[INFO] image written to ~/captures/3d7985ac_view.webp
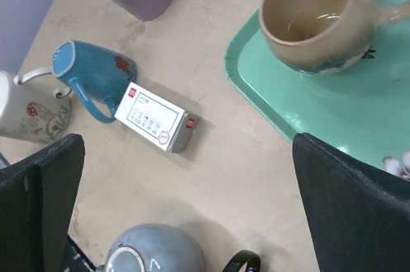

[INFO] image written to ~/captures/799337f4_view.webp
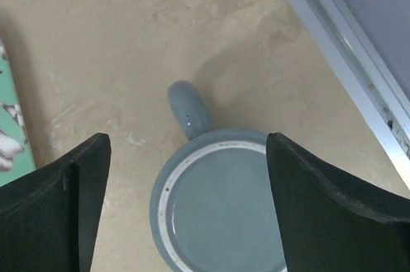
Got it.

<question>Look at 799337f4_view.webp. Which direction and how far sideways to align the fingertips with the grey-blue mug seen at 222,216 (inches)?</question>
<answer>right by 0.8</answer>
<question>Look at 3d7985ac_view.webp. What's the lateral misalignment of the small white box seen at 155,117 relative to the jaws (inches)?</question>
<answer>left by 1.7</answer>
